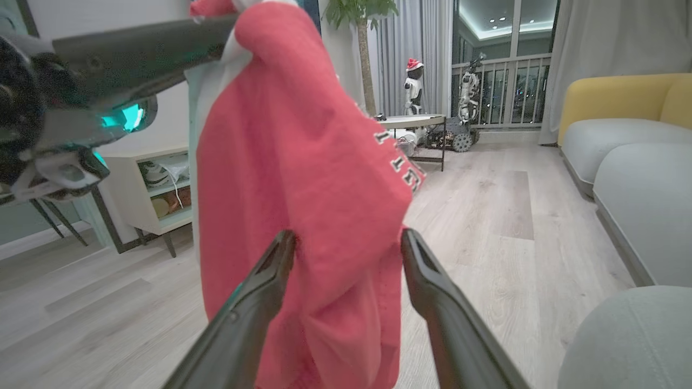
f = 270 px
The spot at x=107, y=254 and the red cloth at x=308, y=179: distance (feet)? Just the number. 6.2
What distance is there between the small side table at x=410, y=122 and the spot at x=77, y=252 (feet)? Just the number. 7.7
Compare the spot at x=571, y=92 with the red cloth at x=308, y=179: which one is closer to the camera? red cloth at x=308, y=179
